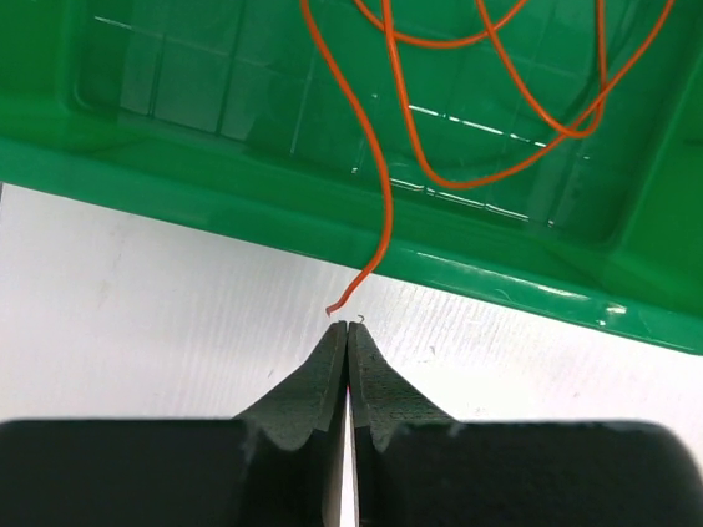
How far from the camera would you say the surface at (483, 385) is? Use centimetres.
20.8 centimetres
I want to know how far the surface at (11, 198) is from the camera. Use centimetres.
18.7 centimetres
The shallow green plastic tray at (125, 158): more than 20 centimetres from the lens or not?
no
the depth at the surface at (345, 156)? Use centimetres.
18.4 centimetres
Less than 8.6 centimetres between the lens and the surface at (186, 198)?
no
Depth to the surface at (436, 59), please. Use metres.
0.176 metres
